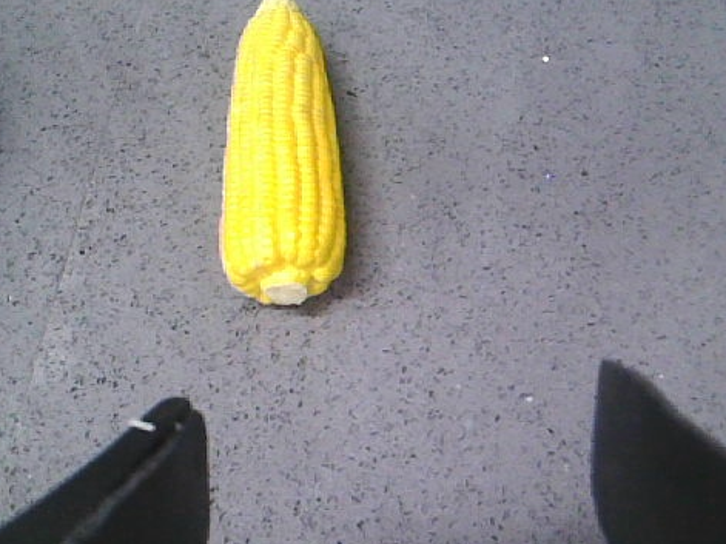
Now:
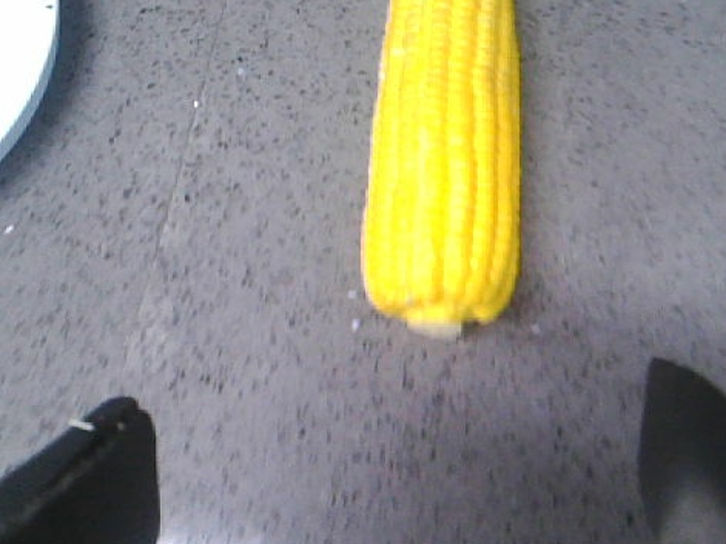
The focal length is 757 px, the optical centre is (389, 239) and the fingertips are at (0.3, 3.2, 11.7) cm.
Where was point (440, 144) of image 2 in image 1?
[270, 155]
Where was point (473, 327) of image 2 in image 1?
[324, 304]
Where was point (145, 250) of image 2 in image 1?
[47, 294]
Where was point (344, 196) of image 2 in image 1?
[213, 231]
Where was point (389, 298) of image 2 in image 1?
[242, 272]
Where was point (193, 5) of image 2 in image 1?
[83, 120]
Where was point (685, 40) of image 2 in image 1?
[468, 93]
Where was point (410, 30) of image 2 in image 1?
[244, 91]
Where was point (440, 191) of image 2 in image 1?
[272, 185]
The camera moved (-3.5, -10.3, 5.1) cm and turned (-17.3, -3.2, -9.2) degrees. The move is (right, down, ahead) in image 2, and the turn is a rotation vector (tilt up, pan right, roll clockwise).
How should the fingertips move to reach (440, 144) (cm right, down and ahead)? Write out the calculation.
Match in image 1: (270, 155)
Lens distortion: small
Without the rotation = (270, 155) rotated by (17.3, 3.2, 9.2) degrees = (340, -106)
Shift in y = -106 − 144 = -250 px
Pixels from centre = -106 − 239 = -345 px
Depth = (focal length × move down − pixels from centre × move ahead) / shift = (757 × (-10.3) − (-345) × 5.1) / (-250) = (-7797.1 − (-1759.5)) / (-250) = -6037.6 / (-250) = 24.2 cm
Right of the camera = (x − centre x) × depth / focal length = (440 − 389) × 24.2 / 757 = 1.6 cm
Down from the camera = (y − centre y) × depth / focal length = (144 − 239) × 24.2 / 757 = -3.0 cm
Offset = (right, down, depth) − fingertips = (1.6, -3.0, 24.2) − (0.3, 3.2, 11.7) = (1.3, -6.2, 12.5) cm
Is that point where the fingertips would close? no
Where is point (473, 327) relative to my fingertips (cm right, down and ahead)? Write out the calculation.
Match in image 1: (324, 304)
Lens distortion: small
Without the rotation = (324, 304) rotated by (17.3, 3.2, 9.2) degrees = (375, 66)
Shift in y = 66 − 327 = -261 px
Pixels from centre = 66 − 239 = -173 px
Depth = (focal length × move down − pixels from centre × move ahead) / shift = (757 × (-10.3) − (-173) × 5.1) / (-261) = (-7797.1 − (-882.3)) / (-261) = -6914.8 / (-261) = 26.5 cm
Right of the camera = (x − centre x) × depth / focal length = (473 − 389) × 26.5 / 757 = 2.9 cm
Down from the camera = (y − centre y) × depth / focal length = (327 − 239) × 26.5 / 757 = 3.1 cm
Offset = (right, down, depth) − fingertips = (2.9, 3.1, 26.5) − (0.3, 3.2, 11.7) = (2.6, -0.1, 14.8) cm
Is that point where the fingertips would close? no
